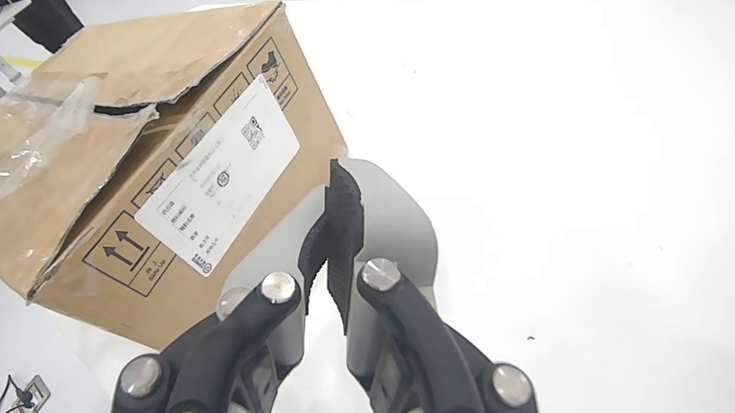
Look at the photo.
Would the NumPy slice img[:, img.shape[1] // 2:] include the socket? no
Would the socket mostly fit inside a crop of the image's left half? yes
